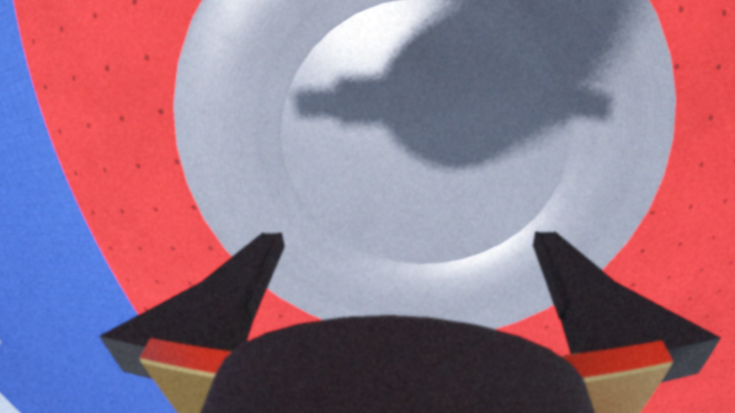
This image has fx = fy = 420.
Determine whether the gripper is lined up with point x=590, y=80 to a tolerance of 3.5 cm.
No.
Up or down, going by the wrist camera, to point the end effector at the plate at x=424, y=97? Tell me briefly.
Go up.
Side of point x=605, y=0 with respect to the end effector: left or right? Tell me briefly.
For point x=605, y=0, it's right.
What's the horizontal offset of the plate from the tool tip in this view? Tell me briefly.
Roughly 0.5 cm right for the plate.
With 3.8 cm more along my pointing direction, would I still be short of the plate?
Yes.
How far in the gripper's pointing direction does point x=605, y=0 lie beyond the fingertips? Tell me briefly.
About 7.1 cm, forward only.
